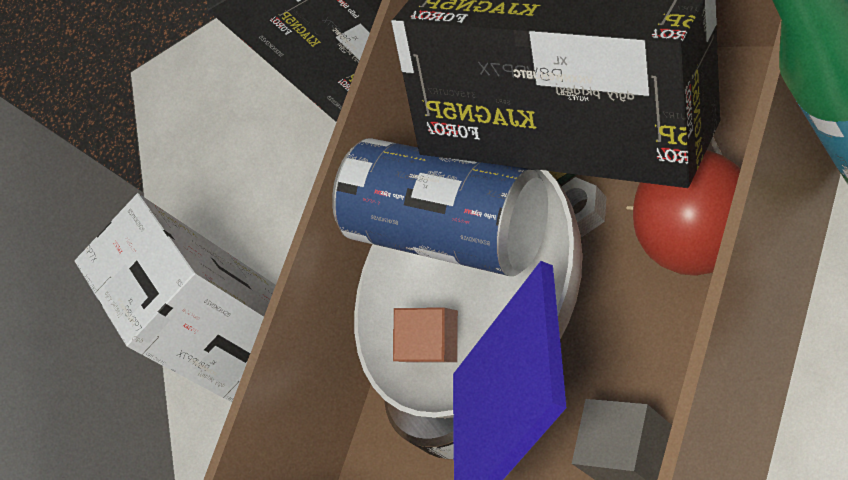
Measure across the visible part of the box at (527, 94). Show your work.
Physical size ≈ 18.2 cm
Edge pixels: (407, 94), (718, 94)
Size in pixels = 718 - 407 = 311 px
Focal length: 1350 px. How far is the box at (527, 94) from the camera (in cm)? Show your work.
Distance = focal length × physical size / size in pixels = 1350 × 18.2 / 311 = 79.0 cm
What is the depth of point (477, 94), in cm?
78.2
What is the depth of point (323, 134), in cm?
108.2
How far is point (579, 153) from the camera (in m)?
0.778
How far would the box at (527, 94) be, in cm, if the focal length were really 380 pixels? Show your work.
Distance = focal length × physical size / size in pixels = 380 × 18.2 / 311 = 22.2 cm
